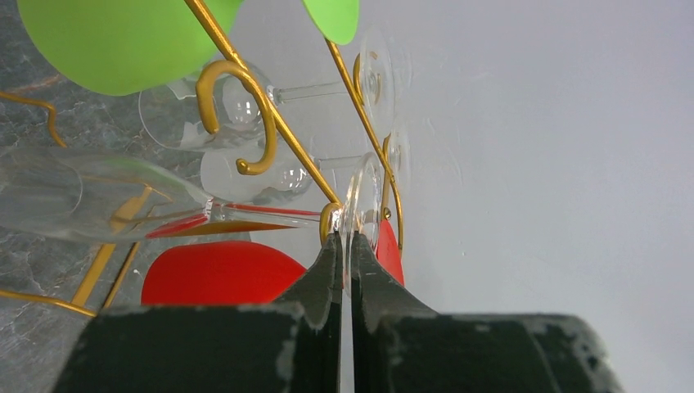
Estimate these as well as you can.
Q: Let me know the depth of point (567, 108). Report lengths in cm. Leave out the unit.
A: 50.5
Q: I want to know how far point (18, 105) is from the camera. Report lengths in cm. Leave out the unit.
A: 33.2
Q: Determine whether point (368, 306) is located at a distance greater than 3 cm from the camera.
A: yes
Q: Find the depth of point (592, 324). Report lengths in cm. Leave out the unit.
A: 58.4
Q: Tell me the distance from the camera to point (458, 103). Report lengths in cm. Leave out the unit.
A: 54.0
